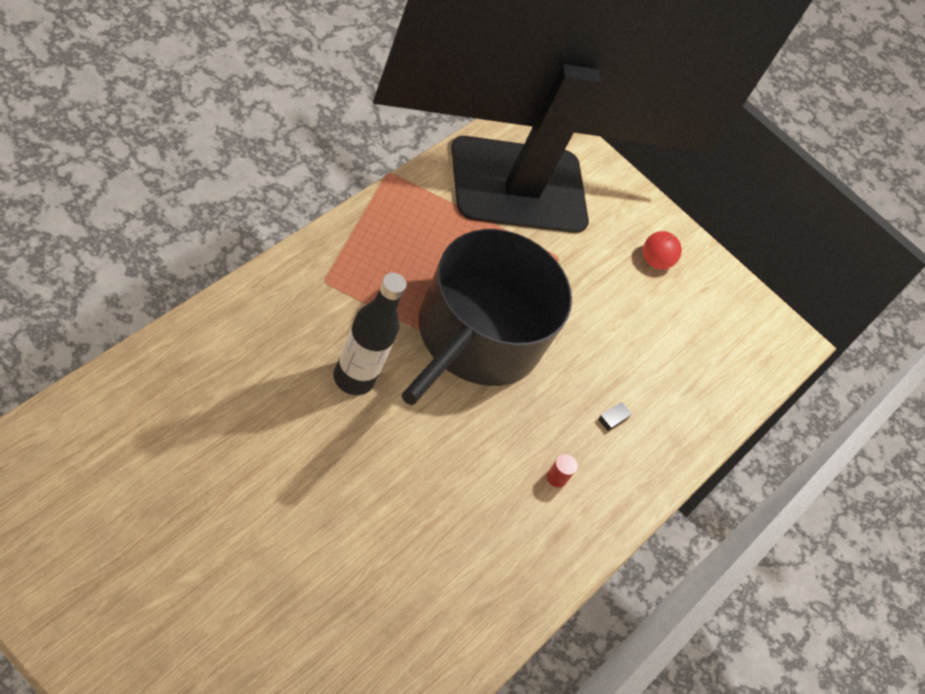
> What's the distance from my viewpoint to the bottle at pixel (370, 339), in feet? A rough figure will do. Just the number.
6
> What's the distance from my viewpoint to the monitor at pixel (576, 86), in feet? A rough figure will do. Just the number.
6
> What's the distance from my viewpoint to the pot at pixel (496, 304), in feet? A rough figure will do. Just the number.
7
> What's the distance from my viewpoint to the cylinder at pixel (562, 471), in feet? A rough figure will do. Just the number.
6
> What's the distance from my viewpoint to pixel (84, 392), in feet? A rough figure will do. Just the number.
6
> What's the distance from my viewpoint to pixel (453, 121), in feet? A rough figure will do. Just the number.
11
